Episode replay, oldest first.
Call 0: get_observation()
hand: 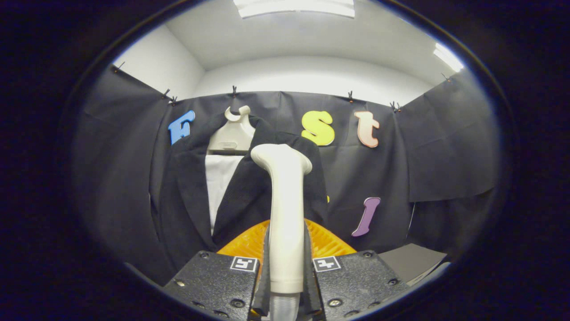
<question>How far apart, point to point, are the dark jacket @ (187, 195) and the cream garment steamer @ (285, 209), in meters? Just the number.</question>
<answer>0.235</answer>
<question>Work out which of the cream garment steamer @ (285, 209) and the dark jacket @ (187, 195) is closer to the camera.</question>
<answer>cream garment steamer</answer>
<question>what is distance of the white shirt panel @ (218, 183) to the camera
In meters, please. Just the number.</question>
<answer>0.257</answer>
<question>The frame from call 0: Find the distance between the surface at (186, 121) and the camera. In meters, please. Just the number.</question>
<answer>0.784</answer>
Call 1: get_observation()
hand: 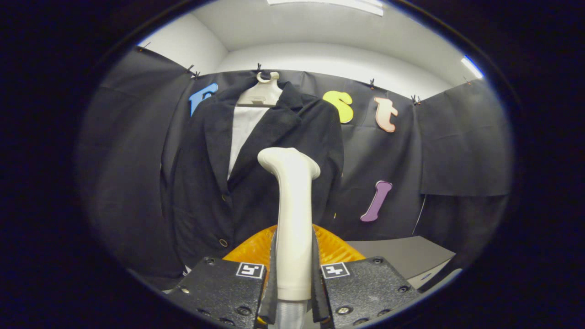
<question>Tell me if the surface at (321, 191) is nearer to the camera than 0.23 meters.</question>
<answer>No</answer>
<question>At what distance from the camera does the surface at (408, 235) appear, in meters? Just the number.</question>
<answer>0.704</answer>
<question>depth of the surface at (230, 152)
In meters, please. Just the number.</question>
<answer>0.290</answer>
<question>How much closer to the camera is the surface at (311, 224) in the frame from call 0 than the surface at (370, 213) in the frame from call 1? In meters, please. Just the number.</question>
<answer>0.653</answer>
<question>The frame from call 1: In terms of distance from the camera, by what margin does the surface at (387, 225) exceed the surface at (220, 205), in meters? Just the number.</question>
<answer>0.488</answer>
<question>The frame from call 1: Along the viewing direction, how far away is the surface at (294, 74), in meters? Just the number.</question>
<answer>0.815</answer>
